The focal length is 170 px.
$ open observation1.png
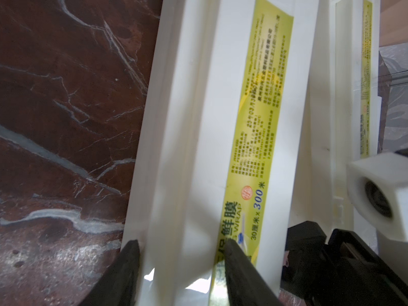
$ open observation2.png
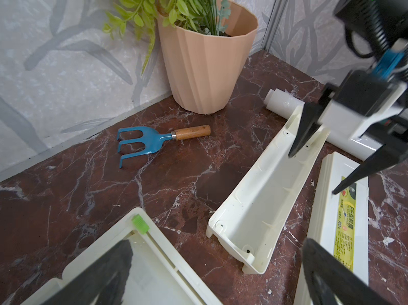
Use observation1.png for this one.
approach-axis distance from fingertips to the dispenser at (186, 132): 0.9 inches
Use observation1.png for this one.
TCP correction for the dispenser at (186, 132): right 0.1 inches / up 2.2 inches
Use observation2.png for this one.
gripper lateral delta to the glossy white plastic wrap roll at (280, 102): right 6.5 inches
